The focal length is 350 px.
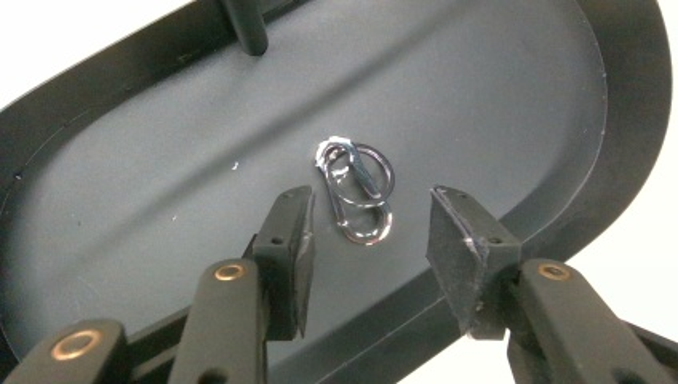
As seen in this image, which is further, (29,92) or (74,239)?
(74,239)

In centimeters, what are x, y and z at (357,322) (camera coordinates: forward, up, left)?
(15.6, -5.8, -0.8)

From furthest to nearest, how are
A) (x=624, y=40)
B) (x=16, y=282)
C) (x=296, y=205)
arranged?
(x=624, y=40) > (x=16, y=282) > (x=296, y=205)

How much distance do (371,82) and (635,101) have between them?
12.2cm

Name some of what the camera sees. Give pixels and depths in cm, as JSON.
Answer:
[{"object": "black tray", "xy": [510, 96], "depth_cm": 16.3}, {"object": "carabiner clip", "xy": [357, 191], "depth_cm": 15.4}]

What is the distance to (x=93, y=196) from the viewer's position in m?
0.140

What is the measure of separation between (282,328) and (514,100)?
14.9 centimetres

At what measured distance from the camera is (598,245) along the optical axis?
0.173 meters

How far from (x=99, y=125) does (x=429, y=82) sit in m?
0.141

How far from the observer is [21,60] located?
0.136m

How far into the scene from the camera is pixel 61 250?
5.48 inches

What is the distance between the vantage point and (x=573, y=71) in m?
0.168

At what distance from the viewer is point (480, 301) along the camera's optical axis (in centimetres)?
7.6

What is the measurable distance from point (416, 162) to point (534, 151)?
0.195 ft

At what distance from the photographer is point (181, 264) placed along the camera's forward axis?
0.146 metres

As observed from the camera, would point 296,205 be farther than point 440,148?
No

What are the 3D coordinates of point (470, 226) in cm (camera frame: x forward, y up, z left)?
(8.1, -0.8, -3.1)

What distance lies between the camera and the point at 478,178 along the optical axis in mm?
162
